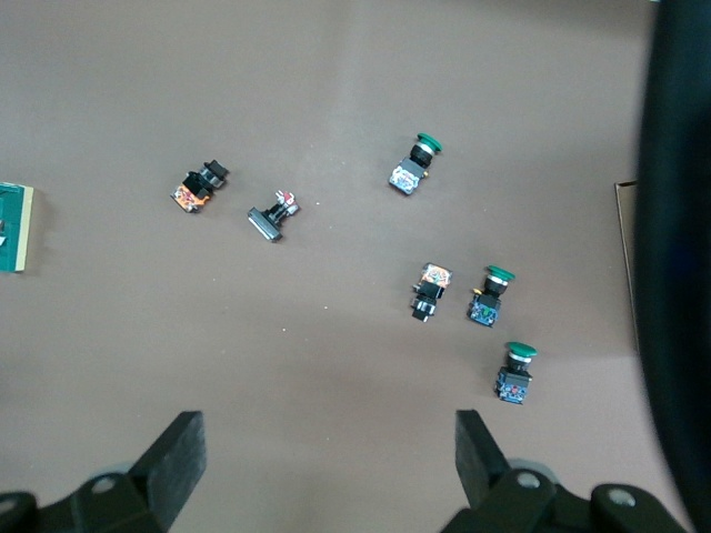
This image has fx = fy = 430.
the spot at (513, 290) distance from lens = 595 mm.
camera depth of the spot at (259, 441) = 619 mm.
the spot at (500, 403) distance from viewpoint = 606 mm.
